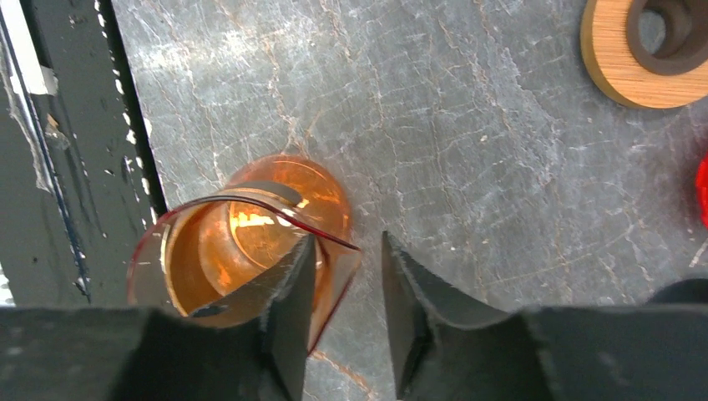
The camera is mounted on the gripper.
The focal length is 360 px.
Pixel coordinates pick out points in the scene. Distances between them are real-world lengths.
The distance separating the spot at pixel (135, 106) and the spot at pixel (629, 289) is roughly 0.377m.
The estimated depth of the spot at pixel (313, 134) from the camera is 0.244m.
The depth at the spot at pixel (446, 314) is 0.070m.
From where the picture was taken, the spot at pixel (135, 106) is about 0.240m away.
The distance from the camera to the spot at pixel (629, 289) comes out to 0.268m.
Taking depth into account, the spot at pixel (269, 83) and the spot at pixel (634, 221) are 0.277m apart.
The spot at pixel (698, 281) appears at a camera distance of 0.264m.
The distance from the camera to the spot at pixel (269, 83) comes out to 0.238m.
